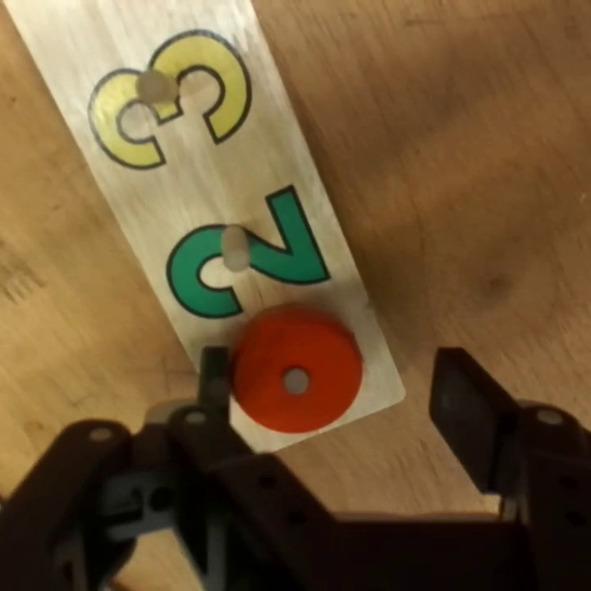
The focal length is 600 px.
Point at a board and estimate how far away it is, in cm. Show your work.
Pixel: (199, 154)
Endpoints: (127, 239), (307, 146)
Span in pixels = √((307 − 127)² + (239 − 146)²) = 203 px
True span ≈ 5.6 cm
Depth = focal length × true span / span in pixels = 600 × 5.6 / 203 = 16.6 cm
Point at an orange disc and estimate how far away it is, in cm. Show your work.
Pixel: (297, 355)
Endpoints: (297, 306), (297, 432)
Span in pixels = 432 − 306 = 126 px
True span ≈ 3.5 cm
Depth = focal length × true span / span in pixels = 600 × 3.5 / 126 = 16.7 cm
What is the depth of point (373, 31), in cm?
15.5
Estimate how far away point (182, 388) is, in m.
0.19
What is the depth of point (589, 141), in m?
0.17
